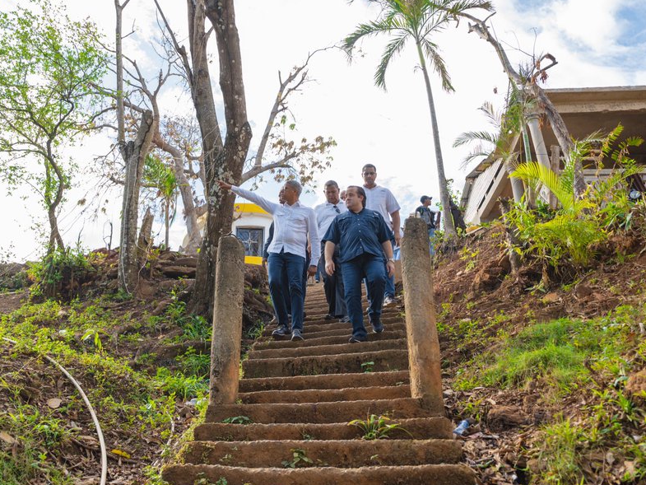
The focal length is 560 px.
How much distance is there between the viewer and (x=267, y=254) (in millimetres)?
6546

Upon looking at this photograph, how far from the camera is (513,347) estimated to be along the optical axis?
541 cm

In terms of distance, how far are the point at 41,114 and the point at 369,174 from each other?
10.0 meters

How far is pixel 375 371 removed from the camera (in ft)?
17.8

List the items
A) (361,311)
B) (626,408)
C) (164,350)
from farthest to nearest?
1. (164,350)
2. (361,311)
3. (626,408)

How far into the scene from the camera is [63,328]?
7898 millimetres

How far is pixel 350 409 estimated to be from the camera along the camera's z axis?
15.0 feet

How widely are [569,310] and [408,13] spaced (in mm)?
8972

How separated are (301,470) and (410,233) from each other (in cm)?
209

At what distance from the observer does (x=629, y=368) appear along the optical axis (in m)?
3.93

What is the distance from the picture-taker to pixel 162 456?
15.5 feet

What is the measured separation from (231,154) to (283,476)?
16.5 feet

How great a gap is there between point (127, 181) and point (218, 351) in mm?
5816

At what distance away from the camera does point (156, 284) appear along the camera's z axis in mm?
9553

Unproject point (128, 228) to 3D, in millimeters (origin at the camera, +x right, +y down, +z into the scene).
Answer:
(-3379, -245, 9474)

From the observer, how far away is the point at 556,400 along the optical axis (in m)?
4.20

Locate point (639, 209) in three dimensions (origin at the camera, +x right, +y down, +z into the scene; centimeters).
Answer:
(345, -37, 647)

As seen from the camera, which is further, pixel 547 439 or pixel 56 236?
pixel 56 236

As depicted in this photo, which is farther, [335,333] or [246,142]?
[246,142]

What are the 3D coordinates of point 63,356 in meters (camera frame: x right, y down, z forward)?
(-2.85, 1.25, 6.00)

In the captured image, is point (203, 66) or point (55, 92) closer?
point (203, 66)

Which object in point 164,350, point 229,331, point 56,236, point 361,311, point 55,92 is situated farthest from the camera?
point 55,92

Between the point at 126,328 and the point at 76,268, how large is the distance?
292 centimetres
